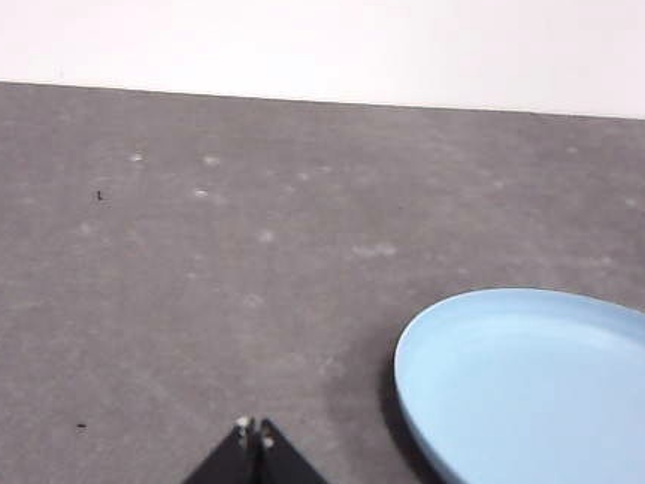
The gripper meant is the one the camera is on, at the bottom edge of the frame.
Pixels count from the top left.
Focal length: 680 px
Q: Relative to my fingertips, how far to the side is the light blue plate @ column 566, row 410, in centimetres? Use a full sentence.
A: The lateral move that lines the hand up with the light blue plate @ column 566, row 410 is 15.8 cm right.
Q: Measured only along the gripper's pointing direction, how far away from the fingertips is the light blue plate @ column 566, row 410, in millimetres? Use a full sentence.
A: The approach depth from the fingertips to the light blue plate @ column 566, row 410 is about 203 mm.
